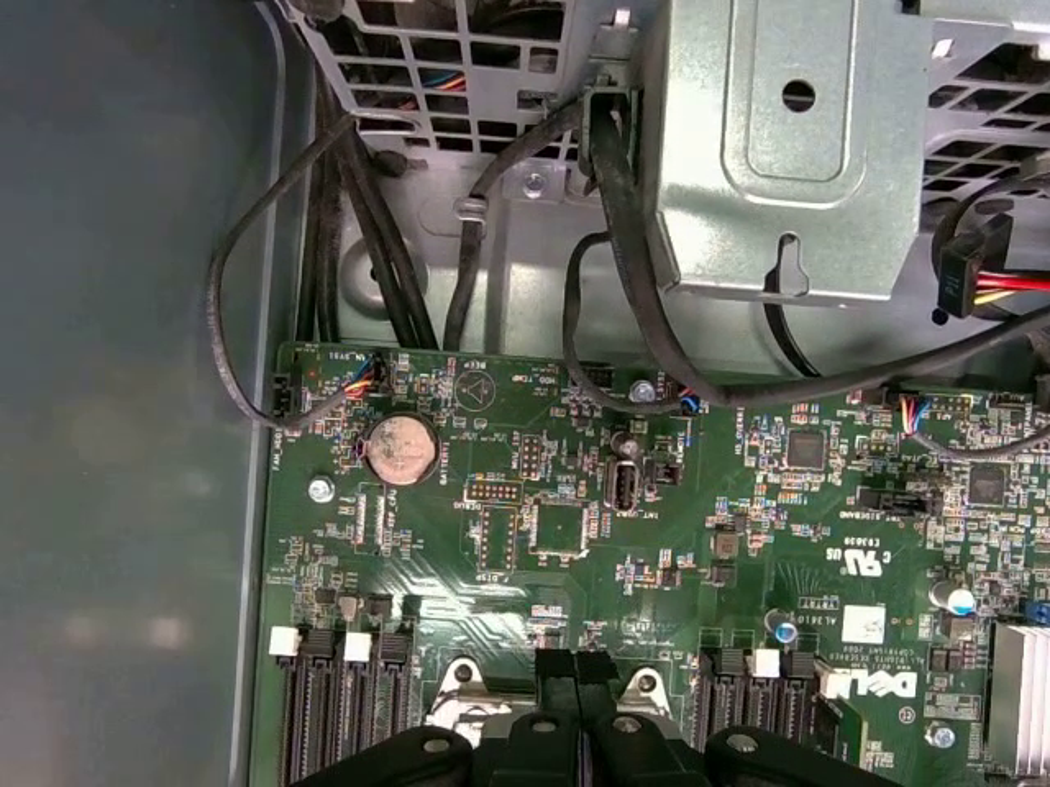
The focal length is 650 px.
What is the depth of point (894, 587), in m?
0.200
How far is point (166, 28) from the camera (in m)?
0.130
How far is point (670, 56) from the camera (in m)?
0.116
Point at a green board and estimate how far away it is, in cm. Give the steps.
Pixel: (512, 558)
Edges: (264, 568), (1039, 568)
Size in the image = 1039 - 264 = 775 px
Actual size ≈ 23.9 cm
Depth = focal length × actual size / size in the image = 650 × 23.9 / 775 = 20.0 cm
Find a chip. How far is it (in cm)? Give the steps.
Pixel: (986, 476)
Edges: (986, 464), (986, 505)
Size in the image = 505 - 464 = 41 px
Actual size ≈ 1.3 cm
Depth = focal length × actual size / size in the image = 650 × 1.3 / 41 = 20.6 cm
